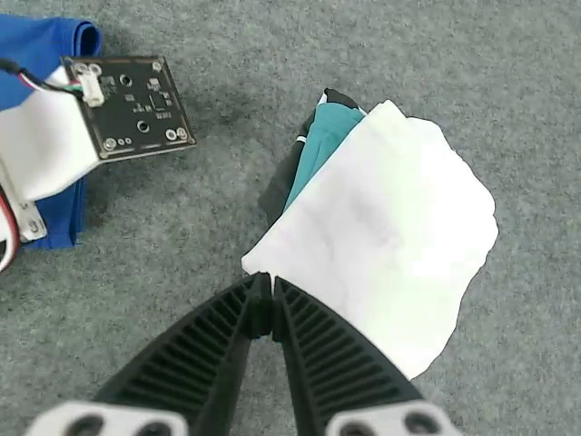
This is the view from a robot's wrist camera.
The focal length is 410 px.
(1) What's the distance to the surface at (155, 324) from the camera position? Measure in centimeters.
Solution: 29.3
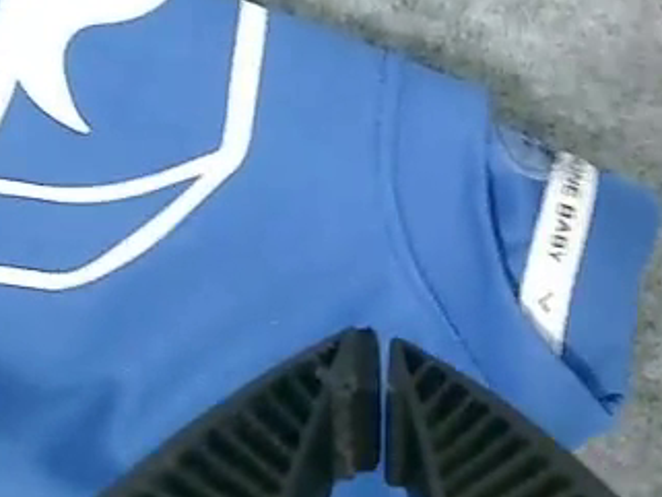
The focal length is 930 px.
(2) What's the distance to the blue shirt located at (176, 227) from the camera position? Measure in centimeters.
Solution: 21.8
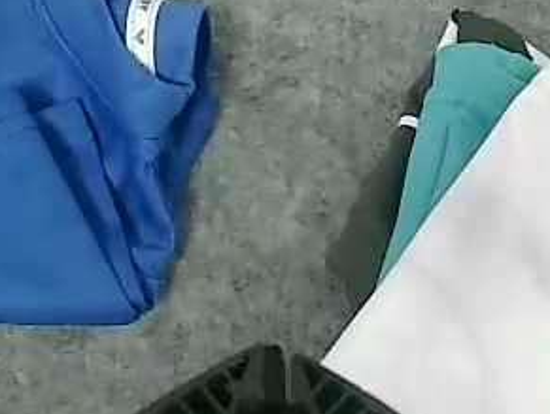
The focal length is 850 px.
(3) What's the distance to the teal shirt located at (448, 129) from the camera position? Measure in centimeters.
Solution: 30.8
